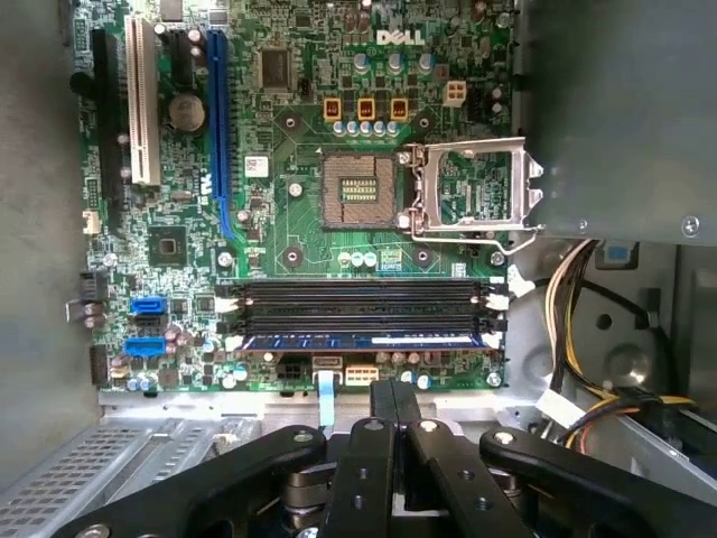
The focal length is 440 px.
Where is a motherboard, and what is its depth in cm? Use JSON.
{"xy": [292, 191], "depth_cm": 24.8}
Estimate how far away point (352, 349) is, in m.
0.232
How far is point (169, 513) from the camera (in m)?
0.079
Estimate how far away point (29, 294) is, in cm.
21.6
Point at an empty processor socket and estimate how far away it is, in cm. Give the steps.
Location: (359, 188)
Endpoints: (358, 155), (358, 226)
Apparent size = 226 - 155 = 71 px
Real size ≈ 4.0 cm
Depth = focal length × real size / apparent size = 440 × 4.0 / 71 = 24.8 cm
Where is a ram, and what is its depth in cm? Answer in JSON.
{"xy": [370, 340], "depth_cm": 24.3}
